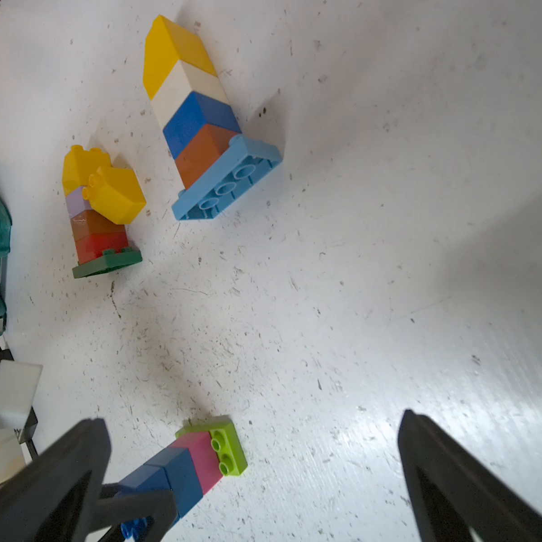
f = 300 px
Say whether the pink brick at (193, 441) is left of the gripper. Yes.
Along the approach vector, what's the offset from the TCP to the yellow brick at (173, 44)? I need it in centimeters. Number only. 13.7
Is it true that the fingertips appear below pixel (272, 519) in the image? No.
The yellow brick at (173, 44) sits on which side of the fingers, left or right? left
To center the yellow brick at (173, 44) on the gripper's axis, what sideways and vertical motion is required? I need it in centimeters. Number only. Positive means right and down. [-4.3, -11.5]
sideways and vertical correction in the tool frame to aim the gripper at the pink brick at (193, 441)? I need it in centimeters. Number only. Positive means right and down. [-3.9, 11.0]
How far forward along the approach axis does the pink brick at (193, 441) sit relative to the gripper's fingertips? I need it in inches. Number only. 3.0
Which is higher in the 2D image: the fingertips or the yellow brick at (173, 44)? The yellow brick at (173, 44).
